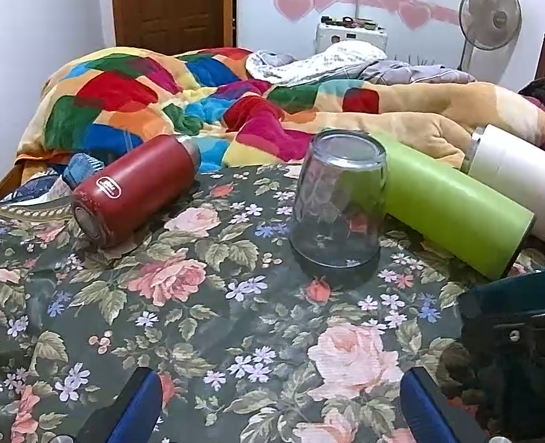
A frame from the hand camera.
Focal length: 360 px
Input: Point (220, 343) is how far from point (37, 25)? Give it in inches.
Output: 84.2 in
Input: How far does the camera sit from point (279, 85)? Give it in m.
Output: 0.887 m
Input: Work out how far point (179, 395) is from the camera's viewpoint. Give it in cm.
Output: 18.3 cm
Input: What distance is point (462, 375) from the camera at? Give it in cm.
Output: 18.7 cm
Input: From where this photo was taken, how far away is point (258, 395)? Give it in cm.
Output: 18.3 cm
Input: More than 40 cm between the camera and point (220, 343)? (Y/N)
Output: N
